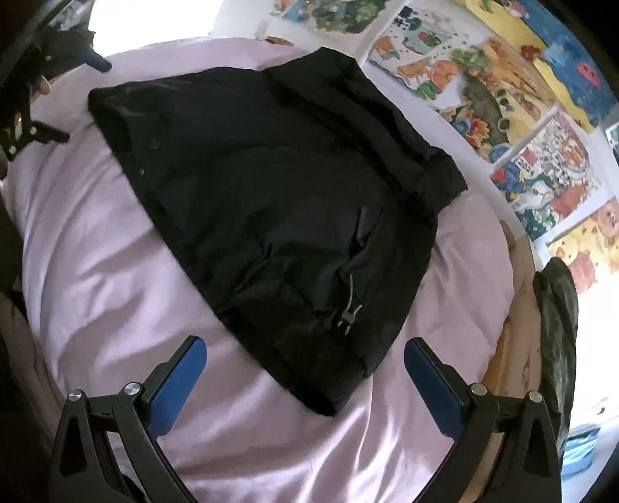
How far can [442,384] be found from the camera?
2.73 inches

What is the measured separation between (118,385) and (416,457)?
24.5 centimetres

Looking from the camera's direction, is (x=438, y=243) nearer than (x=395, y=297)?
No

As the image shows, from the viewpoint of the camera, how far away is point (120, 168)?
14.2cm

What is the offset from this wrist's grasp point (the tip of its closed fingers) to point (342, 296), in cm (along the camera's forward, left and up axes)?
(3.3, -2.5, 1.7)

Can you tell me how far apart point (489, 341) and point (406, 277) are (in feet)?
0.651

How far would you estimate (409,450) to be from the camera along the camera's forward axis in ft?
0.511

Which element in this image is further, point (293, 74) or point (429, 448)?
point (293, 74)

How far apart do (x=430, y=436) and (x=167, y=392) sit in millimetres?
241

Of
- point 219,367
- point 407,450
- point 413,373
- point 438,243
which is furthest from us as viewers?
point 438,243

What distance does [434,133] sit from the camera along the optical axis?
56.5 centimetres

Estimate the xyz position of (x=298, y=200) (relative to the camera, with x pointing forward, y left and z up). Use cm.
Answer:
(16.9, 0.5, 5.0)

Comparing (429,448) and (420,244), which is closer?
(429,448)

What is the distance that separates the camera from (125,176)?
0.144 m

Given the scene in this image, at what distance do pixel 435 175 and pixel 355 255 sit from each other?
1.196 ft

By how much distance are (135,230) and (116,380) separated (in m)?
0.109

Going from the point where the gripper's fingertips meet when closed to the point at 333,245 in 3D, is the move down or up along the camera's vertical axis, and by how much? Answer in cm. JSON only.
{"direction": "up", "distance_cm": 5.4}

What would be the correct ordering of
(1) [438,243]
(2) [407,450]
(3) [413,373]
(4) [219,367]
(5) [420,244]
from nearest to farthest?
(3) [413,373] → (4) [219,367] → (2) [407,450] → (5) [420,244] → (1) [438,243]

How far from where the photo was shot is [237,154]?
0.528 feet

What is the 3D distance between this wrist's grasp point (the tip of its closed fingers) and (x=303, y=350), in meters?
0.013

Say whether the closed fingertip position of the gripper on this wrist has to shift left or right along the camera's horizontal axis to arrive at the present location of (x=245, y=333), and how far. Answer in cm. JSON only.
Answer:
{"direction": "left", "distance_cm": 3.9}

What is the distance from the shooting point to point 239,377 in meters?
0.137

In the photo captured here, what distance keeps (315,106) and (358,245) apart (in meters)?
0.327

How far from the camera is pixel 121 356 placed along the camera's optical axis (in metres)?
0.109

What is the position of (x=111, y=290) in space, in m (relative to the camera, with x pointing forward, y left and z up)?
(0.123, 0.134, -0.015)

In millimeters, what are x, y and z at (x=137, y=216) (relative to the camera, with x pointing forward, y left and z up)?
(147, 131, 41)

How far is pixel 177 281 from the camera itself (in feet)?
0.483
